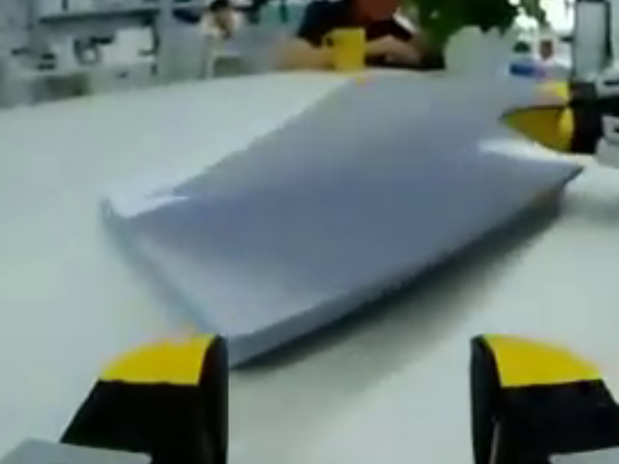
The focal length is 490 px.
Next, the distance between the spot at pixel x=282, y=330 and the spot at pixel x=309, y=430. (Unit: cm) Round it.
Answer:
5
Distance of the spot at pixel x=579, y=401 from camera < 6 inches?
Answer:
Yes
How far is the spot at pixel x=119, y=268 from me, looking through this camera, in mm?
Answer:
268
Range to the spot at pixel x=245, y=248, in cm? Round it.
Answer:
25
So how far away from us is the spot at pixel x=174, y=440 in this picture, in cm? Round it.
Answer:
8
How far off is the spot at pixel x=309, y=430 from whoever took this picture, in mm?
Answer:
157
